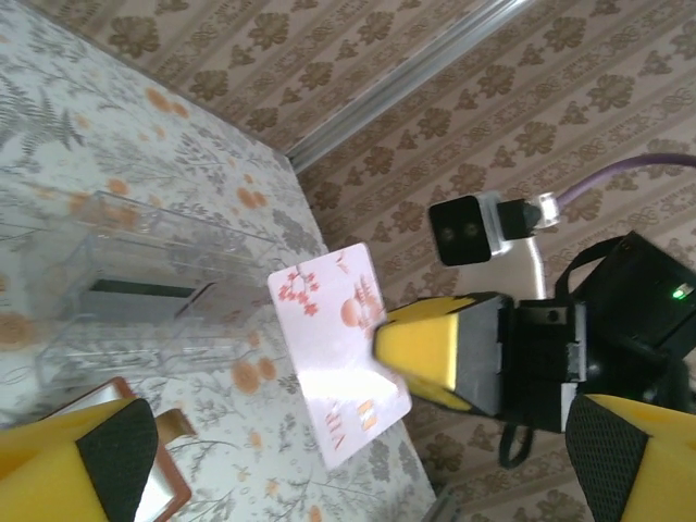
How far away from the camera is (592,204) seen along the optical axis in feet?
2.288

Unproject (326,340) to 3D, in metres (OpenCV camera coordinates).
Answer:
(-0.010, 0.033, 0.177)

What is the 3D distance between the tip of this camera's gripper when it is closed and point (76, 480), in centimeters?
5.3

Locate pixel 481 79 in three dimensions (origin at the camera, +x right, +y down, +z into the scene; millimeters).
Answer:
(250, -351, 812)

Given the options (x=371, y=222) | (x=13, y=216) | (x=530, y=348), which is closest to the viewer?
(x=530, y=348)

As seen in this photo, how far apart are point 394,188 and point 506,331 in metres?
0.668

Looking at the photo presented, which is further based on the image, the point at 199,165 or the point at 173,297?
the point at 199,165

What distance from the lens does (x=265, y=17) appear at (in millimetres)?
640

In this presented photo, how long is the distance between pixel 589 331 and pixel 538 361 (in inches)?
2.89

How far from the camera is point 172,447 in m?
0.344

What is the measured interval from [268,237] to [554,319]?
1.653 feet

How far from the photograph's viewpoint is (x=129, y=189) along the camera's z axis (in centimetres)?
45.5

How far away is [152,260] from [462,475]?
2.151 ft

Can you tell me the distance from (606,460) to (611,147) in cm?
76.0

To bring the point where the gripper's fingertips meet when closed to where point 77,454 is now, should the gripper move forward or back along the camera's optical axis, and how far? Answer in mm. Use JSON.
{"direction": "back", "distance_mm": 24}

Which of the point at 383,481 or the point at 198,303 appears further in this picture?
the point at 383,481

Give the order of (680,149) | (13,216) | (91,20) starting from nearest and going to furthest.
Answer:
(13,216), (91,20), (680,149)

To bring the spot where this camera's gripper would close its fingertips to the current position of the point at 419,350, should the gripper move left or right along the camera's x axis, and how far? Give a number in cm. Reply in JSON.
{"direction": "right", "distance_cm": 2.9}

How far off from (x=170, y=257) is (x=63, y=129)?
0.674ft

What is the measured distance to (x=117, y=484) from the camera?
0.081 m

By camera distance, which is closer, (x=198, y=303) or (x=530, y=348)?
(x=530, y=348)

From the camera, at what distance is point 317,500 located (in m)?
0.453

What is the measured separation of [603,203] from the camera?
2.267 ft

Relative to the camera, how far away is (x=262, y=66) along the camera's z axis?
0.719 meters

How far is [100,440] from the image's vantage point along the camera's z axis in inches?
2.99

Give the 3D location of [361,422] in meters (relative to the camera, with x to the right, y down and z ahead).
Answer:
(0.004, 0.070, 0.183)

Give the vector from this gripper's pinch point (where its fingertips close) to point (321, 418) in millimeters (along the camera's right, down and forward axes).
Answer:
(-14, 29, 77)
